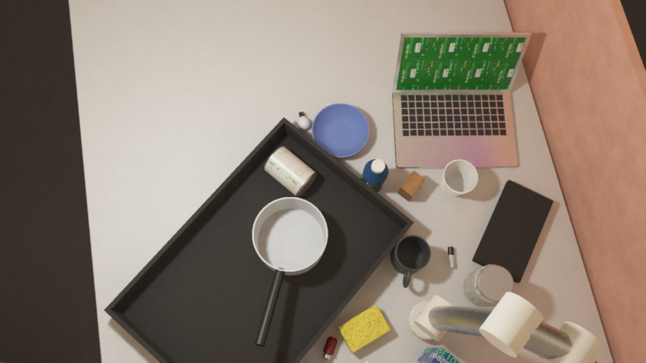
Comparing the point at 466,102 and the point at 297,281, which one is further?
the point at 466,102

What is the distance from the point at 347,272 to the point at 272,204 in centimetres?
24.4

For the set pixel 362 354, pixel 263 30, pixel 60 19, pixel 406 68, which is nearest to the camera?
pixel 362 354

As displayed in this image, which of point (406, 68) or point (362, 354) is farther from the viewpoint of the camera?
point (406, 68)

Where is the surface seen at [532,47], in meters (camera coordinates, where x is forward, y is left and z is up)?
(1.546, -0.535, 0.344)

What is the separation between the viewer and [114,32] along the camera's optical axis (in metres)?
1.590

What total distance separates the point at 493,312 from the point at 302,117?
0.759m

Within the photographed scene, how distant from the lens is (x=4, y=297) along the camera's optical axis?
214.2 cm

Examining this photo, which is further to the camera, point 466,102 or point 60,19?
point 60,19

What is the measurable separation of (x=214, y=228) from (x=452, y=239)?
57.6cm

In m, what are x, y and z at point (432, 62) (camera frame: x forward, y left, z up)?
(1.474, -0.266, 0.291)

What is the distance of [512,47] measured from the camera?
144.2cm

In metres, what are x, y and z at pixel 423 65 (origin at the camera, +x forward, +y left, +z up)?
(1.481, -0.246, 0.285)

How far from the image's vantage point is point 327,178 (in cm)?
149.6

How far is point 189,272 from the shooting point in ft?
4.676

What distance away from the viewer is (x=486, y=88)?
5.081ft

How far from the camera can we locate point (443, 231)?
4.828ft

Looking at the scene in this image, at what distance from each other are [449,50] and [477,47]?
0.066 metres

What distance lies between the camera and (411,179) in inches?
56.98

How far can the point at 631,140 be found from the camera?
1195mm

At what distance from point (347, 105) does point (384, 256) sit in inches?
15.51

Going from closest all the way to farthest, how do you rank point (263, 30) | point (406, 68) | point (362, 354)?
point (362, 354)
point (406, 68)
point (263, 30)

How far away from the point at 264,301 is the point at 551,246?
0.705 m
